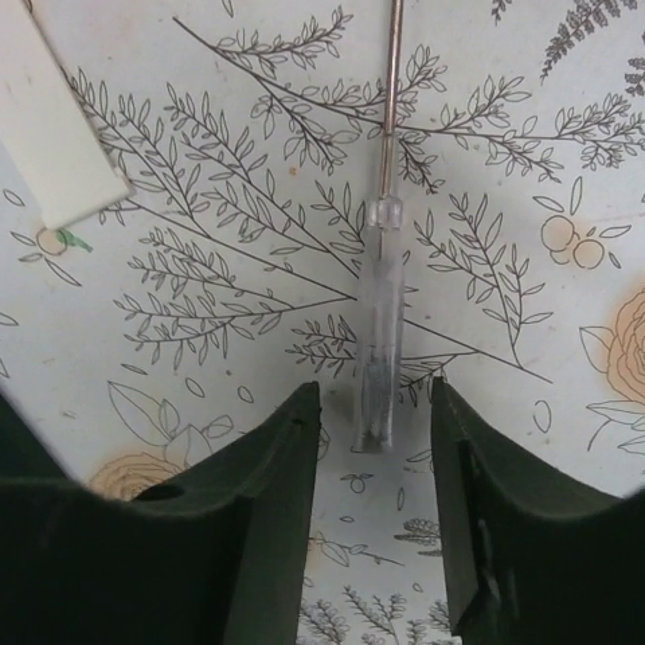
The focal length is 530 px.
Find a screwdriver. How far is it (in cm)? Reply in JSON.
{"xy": [383, 272], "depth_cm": 14.7}
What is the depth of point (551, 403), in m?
0.157
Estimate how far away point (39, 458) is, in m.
0.164
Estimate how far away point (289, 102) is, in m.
0.134
